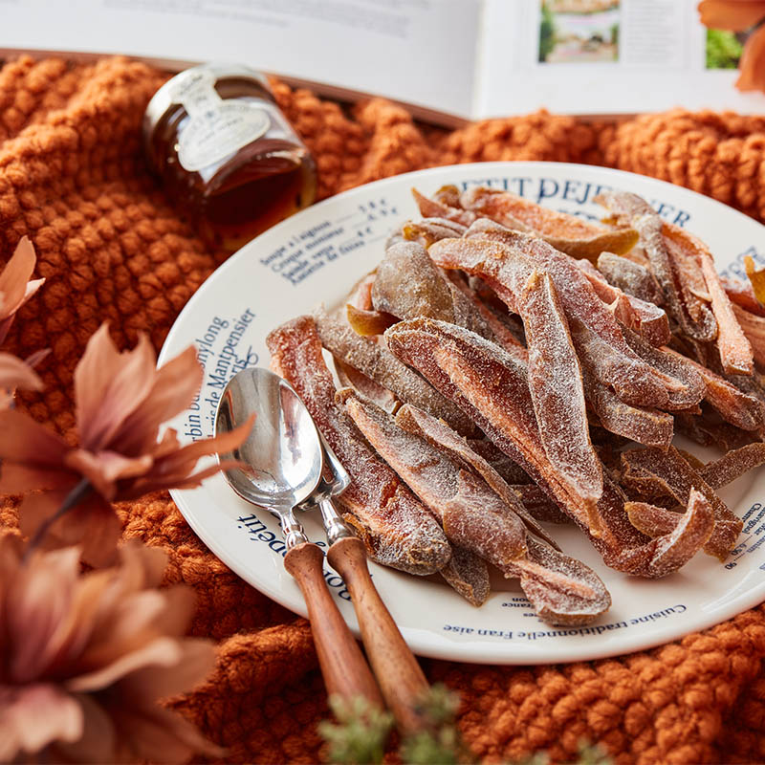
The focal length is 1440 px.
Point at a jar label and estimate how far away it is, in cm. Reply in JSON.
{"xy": [214, 123], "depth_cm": 58.4}
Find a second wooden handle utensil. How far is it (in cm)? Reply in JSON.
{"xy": [284, 488], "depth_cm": 48.1}
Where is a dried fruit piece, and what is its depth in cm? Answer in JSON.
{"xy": [518, 430], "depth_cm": 46.9}
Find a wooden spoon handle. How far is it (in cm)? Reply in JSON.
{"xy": [381, 636], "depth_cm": 42.4}
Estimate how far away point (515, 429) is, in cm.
47.0
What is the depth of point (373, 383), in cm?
52.2
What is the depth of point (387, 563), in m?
0.463
